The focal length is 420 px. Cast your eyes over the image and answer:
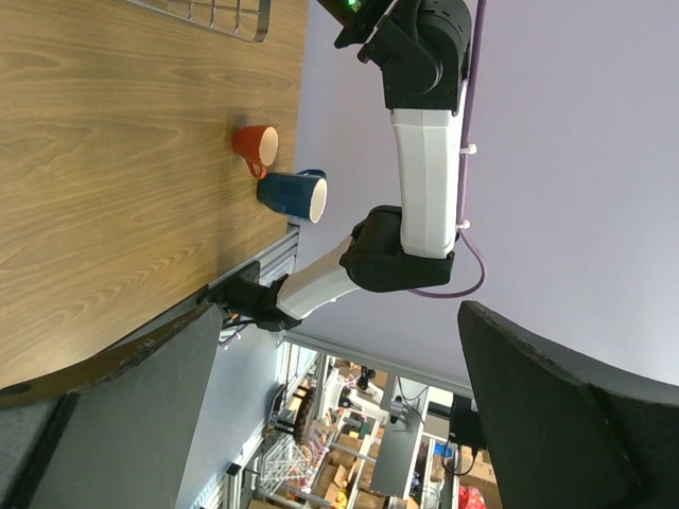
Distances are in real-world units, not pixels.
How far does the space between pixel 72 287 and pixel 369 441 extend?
4.30 meters

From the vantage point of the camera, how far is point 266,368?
1044 millimetres

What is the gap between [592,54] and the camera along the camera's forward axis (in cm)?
72.9

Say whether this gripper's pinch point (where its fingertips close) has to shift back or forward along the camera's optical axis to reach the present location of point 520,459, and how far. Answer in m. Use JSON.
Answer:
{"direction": "back", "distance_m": 0.052}

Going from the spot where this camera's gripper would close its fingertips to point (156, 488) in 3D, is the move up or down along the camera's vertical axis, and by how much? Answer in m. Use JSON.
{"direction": "down", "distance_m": 0.038}

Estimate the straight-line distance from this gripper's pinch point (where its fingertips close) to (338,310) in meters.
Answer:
0.92

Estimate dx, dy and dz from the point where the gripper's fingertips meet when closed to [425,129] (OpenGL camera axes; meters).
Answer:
(0.075, 0.130, -0.215)

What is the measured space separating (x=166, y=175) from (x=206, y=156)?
3.46 inches

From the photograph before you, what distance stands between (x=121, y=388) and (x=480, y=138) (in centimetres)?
85.4

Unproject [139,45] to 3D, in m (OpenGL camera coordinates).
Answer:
(-0.216, 0.226, -0.436)

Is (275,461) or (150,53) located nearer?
(150,53)

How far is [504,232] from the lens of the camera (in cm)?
87.3

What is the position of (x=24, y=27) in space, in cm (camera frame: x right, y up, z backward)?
(-25.2, 18.3, -32.6)

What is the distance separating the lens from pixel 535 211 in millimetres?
840

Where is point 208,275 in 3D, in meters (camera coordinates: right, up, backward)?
(-0.221, -0.029, -0.678)

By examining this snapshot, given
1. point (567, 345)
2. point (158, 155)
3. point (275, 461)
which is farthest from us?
point (275, 461)

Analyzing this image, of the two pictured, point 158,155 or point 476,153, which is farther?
point 476,153

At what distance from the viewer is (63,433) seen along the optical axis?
66 mm

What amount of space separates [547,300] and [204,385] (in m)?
0.90

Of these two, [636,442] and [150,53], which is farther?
[150,53]

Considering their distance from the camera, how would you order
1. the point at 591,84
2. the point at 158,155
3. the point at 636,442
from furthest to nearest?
the point at 591,84 → the point at 158,155 → the point at 636,442

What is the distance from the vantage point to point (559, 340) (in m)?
0.91

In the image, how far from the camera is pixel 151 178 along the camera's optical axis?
0.50 m

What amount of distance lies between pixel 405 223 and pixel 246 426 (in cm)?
77.2

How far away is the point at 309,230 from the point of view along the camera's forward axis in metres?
1.02

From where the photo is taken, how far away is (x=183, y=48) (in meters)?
0.50

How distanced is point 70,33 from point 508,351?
44.2 cm
